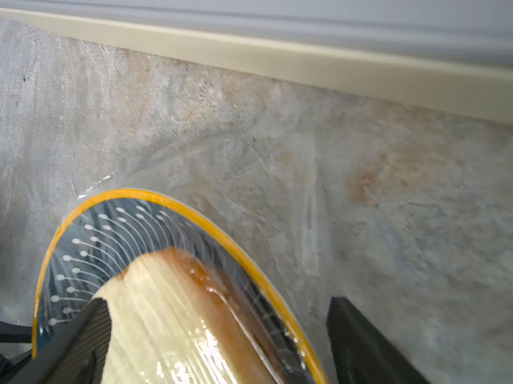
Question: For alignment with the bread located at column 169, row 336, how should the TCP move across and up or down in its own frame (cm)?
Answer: 2.4 cm left, 3.3 cm down

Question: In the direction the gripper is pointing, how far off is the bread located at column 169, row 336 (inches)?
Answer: roughly 0.5 in

